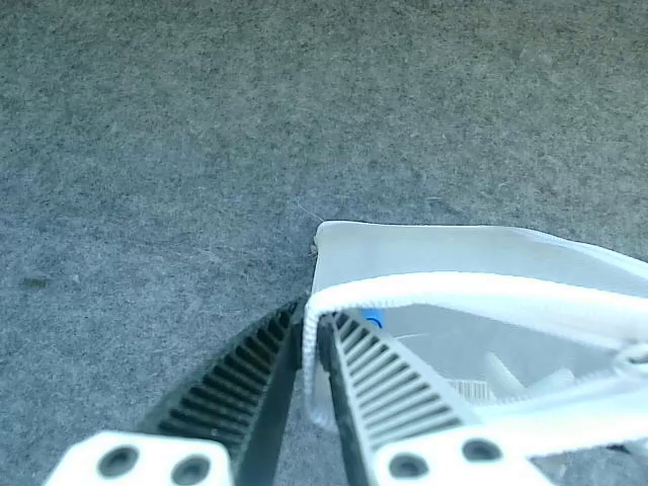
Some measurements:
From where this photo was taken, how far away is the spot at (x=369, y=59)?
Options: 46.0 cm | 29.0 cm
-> 29.0 cm
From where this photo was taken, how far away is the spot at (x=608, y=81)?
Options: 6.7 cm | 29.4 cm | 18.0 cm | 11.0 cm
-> 29.4 cm
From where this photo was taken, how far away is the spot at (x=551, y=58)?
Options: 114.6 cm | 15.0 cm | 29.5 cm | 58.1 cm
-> 29.5 cm
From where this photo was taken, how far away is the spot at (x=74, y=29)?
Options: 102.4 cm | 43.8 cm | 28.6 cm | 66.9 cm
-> 28.6 cm
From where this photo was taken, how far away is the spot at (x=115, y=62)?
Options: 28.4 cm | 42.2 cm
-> 28.4 cm
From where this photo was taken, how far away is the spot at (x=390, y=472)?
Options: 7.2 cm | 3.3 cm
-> 7.2 cm
